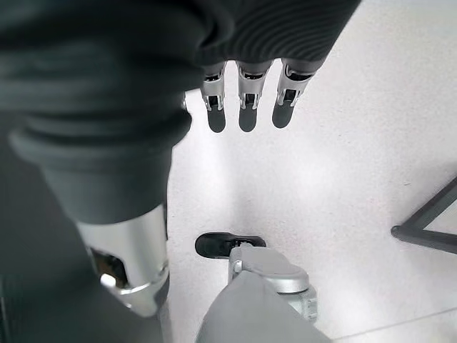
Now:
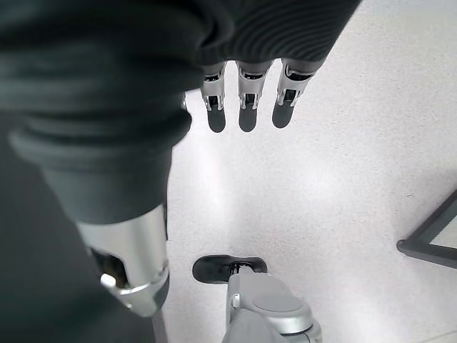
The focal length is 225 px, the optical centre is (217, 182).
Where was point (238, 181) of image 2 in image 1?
[243, 162]
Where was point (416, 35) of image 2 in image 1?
[425, 28]
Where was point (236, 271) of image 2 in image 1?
[237, 246]
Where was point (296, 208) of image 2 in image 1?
[297, 191]
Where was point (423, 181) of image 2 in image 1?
[421, 172]
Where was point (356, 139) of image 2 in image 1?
[360, 128]
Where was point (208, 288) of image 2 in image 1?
[209, 262]
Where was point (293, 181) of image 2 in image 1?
[296, 166]
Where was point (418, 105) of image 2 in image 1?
[422, 97]
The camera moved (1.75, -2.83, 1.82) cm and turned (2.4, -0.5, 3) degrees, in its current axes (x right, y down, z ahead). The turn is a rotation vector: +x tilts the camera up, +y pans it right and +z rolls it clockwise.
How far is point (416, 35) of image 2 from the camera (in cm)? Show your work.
In image 1: (425, 28)
Lens distortion: small
Without the rotation = (425, 28) rotated by (-2.4, 0.5, -3) degrees = (415, 30)
Disparity in y = 30 - 35 = -5 px, too small to triangulate
Estimated depth ≈ 60.5 cm
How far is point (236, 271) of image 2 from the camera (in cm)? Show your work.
In image 1: (237, 246)
Lens distortion: small
Without the rotation = (237, 246) rotated by (-2.4, 0.5, -3) degrees = (243, 255)
Disparity in y = 255 - 271 = -16 px
Pixels from centre = 255 - 182 = 73 px
Depth = (focal length × move down - pixels from centre × move ahead) / disparity = (225 × (-2.83) - 73 × 1.82) / (-16) = (-636.75 - 132.86) / (-16) = -769.61 / (-16) = 48.1 cm
